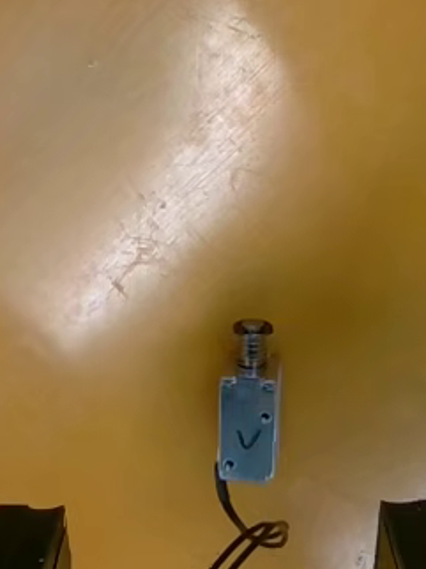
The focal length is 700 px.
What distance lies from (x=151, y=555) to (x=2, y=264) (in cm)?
7.1

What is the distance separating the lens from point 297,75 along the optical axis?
114mm

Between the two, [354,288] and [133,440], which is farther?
[133,440]

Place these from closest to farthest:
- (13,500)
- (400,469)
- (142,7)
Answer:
1. (142,7)
2. (400,469)
3. (13,500)

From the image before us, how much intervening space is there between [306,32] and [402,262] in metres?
0.043

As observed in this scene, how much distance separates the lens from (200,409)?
14.2 centimetres

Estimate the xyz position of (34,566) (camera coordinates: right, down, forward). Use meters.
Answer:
(-0.022, 0.035, 0.092)

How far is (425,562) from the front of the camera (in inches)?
3.60

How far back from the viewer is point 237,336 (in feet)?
0.436

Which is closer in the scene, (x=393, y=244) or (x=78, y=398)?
(x=393, y=244)

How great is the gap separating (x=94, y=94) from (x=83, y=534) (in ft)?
0.314

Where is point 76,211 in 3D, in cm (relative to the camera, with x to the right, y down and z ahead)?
(-2.6, -1.4, 13.1)

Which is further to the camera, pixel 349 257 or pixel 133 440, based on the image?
pixel 133 440

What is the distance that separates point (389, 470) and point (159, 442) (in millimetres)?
46

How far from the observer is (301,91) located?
0.115m

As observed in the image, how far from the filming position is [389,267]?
0.404ft

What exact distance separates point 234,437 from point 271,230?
0.037 metres

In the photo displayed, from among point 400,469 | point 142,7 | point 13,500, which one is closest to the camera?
point 142,7

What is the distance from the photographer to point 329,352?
0.432ft

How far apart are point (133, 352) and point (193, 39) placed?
6.2 cm

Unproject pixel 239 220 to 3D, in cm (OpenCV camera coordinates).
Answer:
(0.5, -1.2, 12.6)

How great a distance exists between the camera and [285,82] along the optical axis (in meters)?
0.115

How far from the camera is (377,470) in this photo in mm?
139
